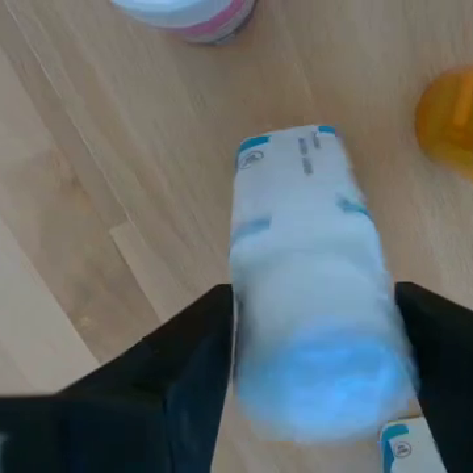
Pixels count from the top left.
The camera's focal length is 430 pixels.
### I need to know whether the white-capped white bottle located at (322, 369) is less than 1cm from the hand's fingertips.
No

